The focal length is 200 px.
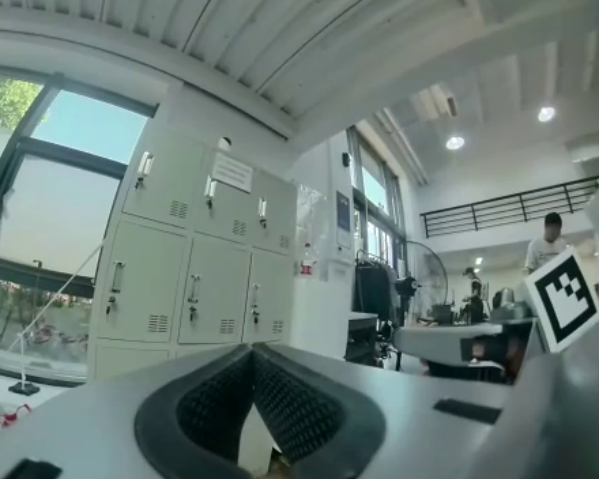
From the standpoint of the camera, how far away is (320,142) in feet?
6.515

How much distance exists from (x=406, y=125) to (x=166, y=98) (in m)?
5.217

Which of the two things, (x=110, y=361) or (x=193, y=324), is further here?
(x=193, y=324)

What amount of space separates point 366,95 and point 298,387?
1.893m

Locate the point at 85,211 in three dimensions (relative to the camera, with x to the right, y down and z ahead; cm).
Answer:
(-136.5, -20.5, 88.4)

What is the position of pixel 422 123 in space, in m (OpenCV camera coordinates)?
(3.017, -2.719, 4.399)

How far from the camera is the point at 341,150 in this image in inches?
113.99

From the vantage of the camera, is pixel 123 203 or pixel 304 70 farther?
pixel 304 70

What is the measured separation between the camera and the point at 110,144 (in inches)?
41.70

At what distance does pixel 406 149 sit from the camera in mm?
5283

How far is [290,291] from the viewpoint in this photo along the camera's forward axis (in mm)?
1096

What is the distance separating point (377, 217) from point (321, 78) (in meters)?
3.197

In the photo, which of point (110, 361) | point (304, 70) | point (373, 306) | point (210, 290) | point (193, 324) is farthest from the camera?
point (373, 306)

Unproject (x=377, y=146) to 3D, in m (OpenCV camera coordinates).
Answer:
(2.023, -2.319, 4.994)

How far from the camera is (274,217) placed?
109.6 cm

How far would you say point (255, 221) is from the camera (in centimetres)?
99.5

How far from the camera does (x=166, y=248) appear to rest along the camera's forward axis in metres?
0.658

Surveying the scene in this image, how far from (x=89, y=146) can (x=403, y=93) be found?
2.374 metres

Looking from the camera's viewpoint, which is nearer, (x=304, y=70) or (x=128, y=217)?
(x=128, y=217)

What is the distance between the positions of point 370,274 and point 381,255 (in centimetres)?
183.6

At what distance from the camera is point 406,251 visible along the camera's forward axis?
18.325 ft

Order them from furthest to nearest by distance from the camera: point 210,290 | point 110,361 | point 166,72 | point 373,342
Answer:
1. point 373,342
2. point 166,72
3. point 210,290
4. point 110,361

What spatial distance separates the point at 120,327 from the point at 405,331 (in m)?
0.782
